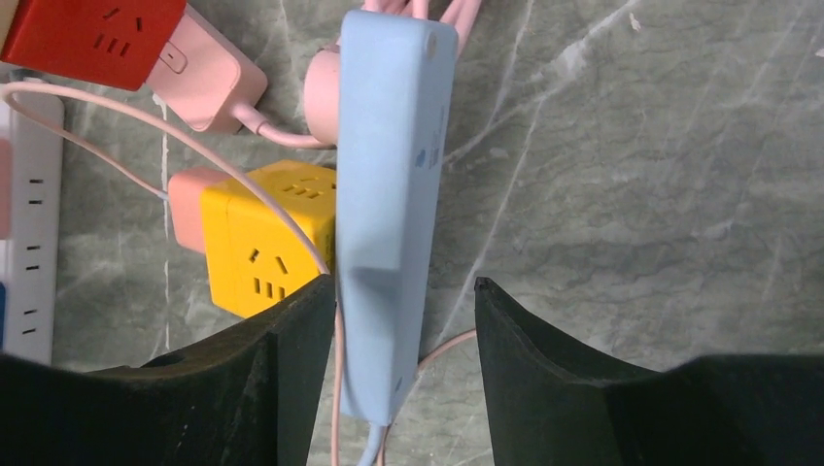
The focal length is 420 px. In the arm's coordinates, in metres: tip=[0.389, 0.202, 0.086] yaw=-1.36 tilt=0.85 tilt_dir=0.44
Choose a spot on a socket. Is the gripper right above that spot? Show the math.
Socket: pixel (32, 145)
Spot straight below the gripper: (416, 276)
Offset right in the picture ≈ -0.249 m
Offset up in the picture ≈ 0.066 m
Picture right, in the arm's axes = (cos(yaw), sin(yaw)) = (cos(-1.36), sin(-1.36)) = (0.209, -0.978)
Picture up, in the arm's axes = (-sin(yaw), cos(yaw)) = (0.978, 0.209)
Move = offset right × picture right + offset up × picture up = -0.249 × (0.209, -0.978) + 0.066 × (0.978, 0.209) = (0.013, 0.257) m
Goal = tip + move = (0.389, 0.202) + (0.013, 0.257) = (0.402, 0.459) m
Length of the move = √(0.013² + 0.257²) = 0.257 m
Lined up (within 0.02 m)? 0.257 ≥ 0.02, so no
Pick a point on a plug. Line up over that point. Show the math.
Plug: pixel (207, 80)
Spot straight below the gripper: (416, 276)
Offset right in the picture ≈ -0.115 m
Offset up in the picture ≈ 0.092 m
Picture right, in the arm's axes = (cos(yaw), sin(yaw)) = (cos(-1.36), sin(-1.36)) = (0.209, -0.978)
Picture up, in the arm's axes = (-sin(yaw), cos(yaw)) = (0.978, 0.209)
Move = offset right × picture right + offset up × picture up = -0.115 × (0.209, -0.978) + 0.092 × (0.978, 0.209) = (0.066, 0.132) m
Goal = tip + move = (0.389, 0.202) + (0.066, 0.132) = (0.455, 0.334) m
Length of the move = √(0.066² + 0.132²) = 0.148 m
Lined up to begin with (within 0.02 m)? 0.148 ≥ 0.02, so no
